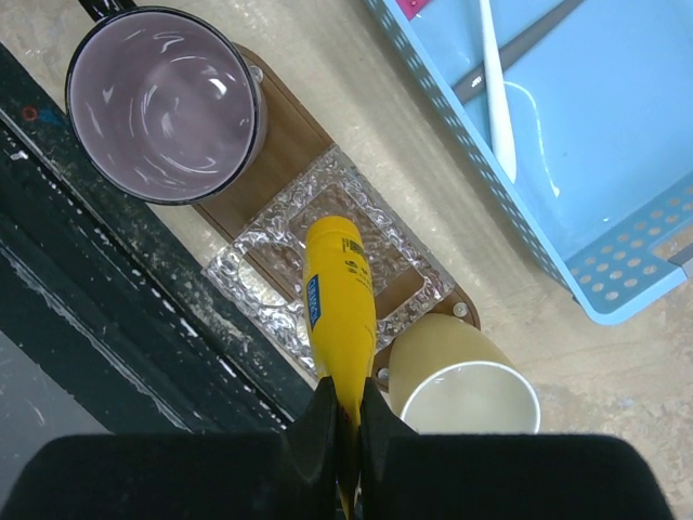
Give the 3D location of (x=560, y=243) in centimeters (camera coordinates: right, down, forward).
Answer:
(16.9, -1.3, 36.6)

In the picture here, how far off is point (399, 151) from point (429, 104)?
3.9 cm

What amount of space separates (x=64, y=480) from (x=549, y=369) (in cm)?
42.2

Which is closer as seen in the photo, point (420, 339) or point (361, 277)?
point (361, 277)

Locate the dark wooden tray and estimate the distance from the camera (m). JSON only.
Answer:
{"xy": [290, 142], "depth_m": 0.317}

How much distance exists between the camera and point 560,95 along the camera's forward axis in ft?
1.106

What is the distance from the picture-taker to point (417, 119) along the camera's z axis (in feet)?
1.114

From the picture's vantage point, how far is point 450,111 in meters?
0.295

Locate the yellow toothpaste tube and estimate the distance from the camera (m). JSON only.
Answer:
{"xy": [337, 293], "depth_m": 0.168}

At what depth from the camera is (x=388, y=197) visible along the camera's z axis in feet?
1.159

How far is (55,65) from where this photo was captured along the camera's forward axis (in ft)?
1.047

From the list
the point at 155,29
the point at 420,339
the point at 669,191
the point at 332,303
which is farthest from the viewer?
the point at 669,191

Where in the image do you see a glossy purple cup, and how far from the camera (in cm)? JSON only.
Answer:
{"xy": [160, 103], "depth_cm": 29.2}

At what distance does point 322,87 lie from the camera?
1.085 feet

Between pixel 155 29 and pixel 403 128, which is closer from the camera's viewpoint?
pixel 155 29

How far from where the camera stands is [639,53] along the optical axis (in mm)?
333

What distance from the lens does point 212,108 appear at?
298 mm

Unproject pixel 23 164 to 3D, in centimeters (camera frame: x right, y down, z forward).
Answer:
(-22.7, -6.7, 33.3)

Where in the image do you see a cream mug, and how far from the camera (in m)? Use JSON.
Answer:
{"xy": [462, 391], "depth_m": 0.313}

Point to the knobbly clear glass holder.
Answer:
(259, 245)

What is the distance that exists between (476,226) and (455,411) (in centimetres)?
14.0

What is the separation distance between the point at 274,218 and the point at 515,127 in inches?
7.98
